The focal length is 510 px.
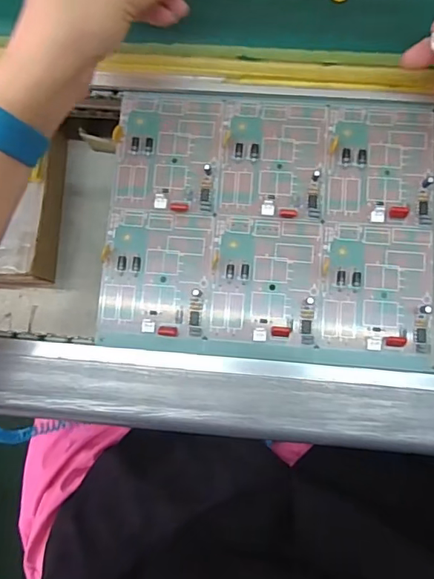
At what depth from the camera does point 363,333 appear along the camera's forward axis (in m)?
0.335

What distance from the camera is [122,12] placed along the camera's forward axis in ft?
0.870

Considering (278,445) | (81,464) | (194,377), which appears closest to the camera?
(194,377)

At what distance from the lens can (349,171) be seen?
0.347 meters

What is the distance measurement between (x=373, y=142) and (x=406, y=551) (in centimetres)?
25.3

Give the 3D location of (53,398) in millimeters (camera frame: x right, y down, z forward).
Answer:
(-104, 69, 330)

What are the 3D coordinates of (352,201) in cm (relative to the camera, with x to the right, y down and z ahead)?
(9.2, -6.0, 34.6)

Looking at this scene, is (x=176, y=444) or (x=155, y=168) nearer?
(x=155, y=168)

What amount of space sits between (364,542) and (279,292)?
0.154m

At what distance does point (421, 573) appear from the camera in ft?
0.901

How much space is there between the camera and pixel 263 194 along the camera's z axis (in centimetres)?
34.8

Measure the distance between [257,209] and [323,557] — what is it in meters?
0.214

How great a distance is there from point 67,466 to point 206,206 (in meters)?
0.278

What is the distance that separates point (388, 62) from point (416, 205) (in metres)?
0.099

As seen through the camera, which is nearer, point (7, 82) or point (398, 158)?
point (7, 82)

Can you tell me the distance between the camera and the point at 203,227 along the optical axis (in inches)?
13.68

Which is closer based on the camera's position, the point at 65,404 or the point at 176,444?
the point at 65,404

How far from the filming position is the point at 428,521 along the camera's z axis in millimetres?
306

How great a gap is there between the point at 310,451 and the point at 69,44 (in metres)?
0.321

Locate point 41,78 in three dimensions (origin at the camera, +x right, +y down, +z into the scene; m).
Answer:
(-0.088, -0.105, 0.251)

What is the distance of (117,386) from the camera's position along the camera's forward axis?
32.7 cm

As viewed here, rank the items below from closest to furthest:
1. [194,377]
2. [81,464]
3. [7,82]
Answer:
[7,82]
[194,377]
[81,464]

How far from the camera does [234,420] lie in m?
0.324
